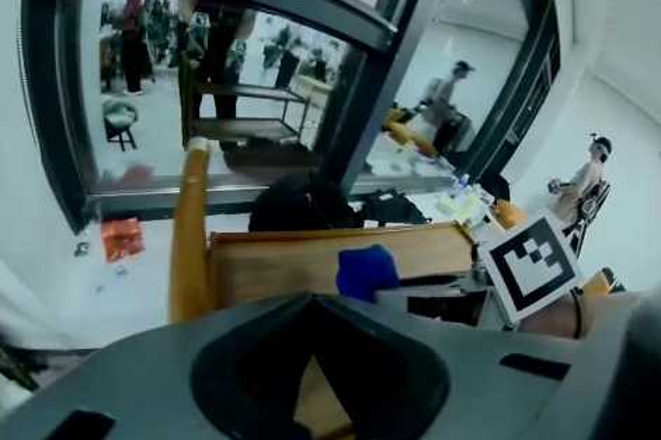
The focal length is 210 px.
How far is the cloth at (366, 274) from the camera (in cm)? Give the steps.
True size ≈ 7.1 cm
Edges: (336, 280), (396, 270)
Apparent size = √((396 - 336)² + (280 - 270)²) = 61 px
Distance from the camera = focal length × true size / apparent size = 210 × 7.1 / 61 = 24.4 cm
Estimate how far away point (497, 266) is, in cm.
12.2
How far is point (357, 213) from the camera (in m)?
0.918
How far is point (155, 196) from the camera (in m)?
0.600
